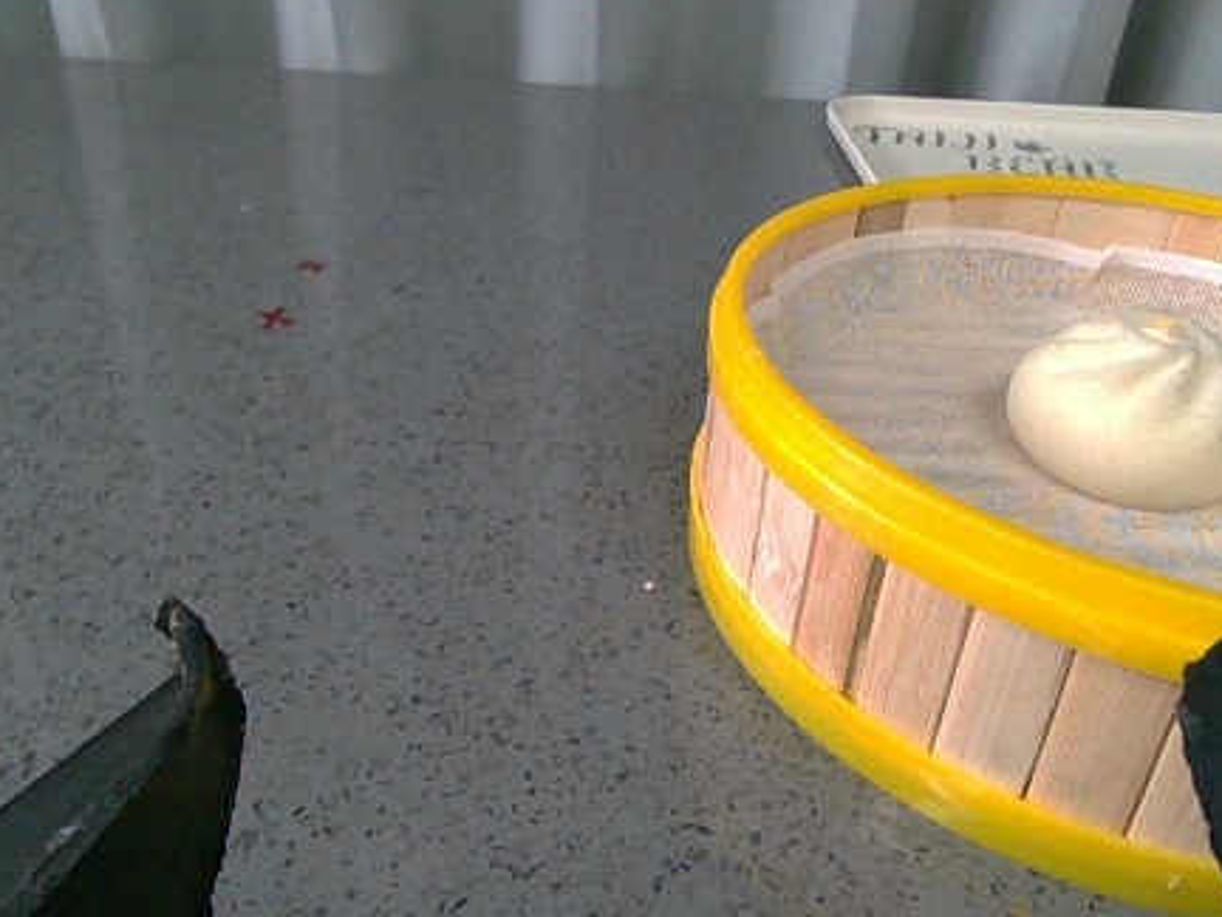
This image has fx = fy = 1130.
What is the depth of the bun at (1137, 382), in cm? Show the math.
True size ≈ 4.8 cm
Opposite edges: (1137, 312), (1137, 508)
Apparent size = 508 - 312 = 196 px
Distance from the camera = focal length * true size / apparent size = 1130 * 4.8 / 196 = 27.7 cm
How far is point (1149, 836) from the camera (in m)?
0.202
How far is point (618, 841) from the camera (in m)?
0.216
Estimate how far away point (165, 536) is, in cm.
29.3
